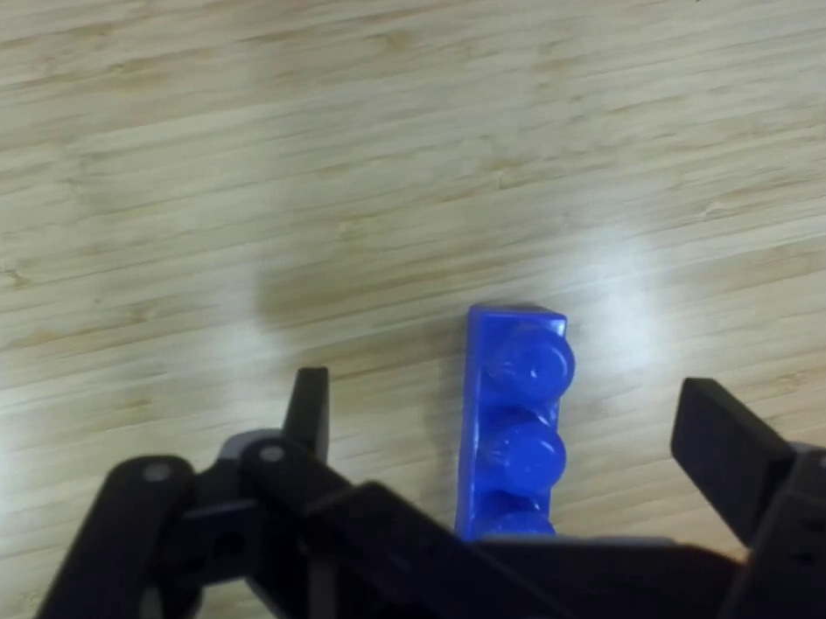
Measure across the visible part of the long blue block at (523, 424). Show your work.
Actual size ≈ 3.4 cm
Edges: (463, 421), (557, 427)
Size in pixels = √((557 - 463)² + (427 - 421)²) = 94 px
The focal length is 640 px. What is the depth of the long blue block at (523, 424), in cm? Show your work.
Depth = focal length · actual size / size in pixels = 640 · 3.4 / 94 = 23.1 cm
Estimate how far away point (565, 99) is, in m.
0.23
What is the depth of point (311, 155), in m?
0.23
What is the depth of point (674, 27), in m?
0.23
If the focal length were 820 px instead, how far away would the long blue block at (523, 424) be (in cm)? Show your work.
Depth = focal length · actual size / size in pixels = 820 · 3.4 / 94 = 29.7 cm
